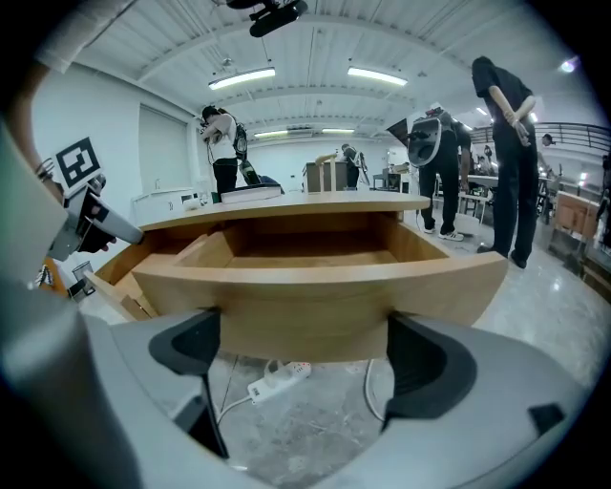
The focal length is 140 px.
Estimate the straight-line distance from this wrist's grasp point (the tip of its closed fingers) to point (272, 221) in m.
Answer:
0.315

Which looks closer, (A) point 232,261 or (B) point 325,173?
(A) point 232,261

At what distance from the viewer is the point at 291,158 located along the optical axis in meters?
5.434

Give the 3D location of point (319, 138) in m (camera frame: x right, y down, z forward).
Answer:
(0.629, -4.172, 5.106)

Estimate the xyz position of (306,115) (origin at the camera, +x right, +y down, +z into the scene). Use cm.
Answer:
(10.2, -407.1, 379.2)

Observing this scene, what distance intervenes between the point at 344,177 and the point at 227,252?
5.255 ft

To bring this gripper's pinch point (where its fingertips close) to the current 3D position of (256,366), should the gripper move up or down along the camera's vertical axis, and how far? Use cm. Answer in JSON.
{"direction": "down", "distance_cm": 33.4}

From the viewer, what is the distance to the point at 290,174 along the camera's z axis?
5.694 m

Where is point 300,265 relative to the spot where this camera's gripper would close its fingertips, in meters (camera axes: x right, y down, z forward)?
(0.001, -0.011, 0.147)

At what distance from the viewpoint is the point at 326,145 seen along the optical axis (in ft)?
17.250

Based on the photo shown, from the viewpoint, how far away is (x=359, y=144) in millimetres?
5275

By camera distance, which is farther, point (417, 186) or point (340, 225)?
point (417, 186)

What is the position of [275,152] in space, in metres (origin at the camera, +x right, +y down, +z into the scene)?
(-1.157, -3.633, 5.316)

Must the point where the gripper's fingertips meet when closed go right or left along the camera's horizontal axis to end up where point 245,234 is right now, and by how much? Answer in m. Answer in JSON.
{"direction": "left", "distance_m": 0.139}

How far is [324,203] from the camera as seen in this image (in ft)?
0.686

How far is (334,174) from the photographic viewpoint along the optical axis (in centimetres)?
81.4

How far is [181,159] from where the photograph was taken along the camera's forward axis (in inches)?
99.03

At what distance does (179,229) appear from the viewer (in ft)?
1.342

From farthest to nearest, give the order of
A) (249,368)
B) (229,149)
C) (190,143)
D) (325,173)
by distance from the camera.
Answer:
(190,143)
(325,173)
(229,149)
(249,368)

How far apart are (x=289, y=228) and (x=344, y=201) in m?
0.209

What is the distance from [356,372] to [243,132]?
2.036 meters

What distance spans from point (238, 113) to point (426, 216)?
496.5cm

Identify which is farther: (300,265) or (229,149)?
(229,149)

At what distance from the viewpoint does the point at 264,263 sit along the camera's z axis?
271 millimetres

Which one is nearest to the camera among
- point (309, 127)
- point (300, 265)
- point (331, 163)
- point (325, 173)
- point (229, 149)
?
point (300, 265)

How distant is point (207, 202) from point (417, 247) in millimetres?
784

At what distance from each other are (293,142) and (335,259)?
251.33 inches
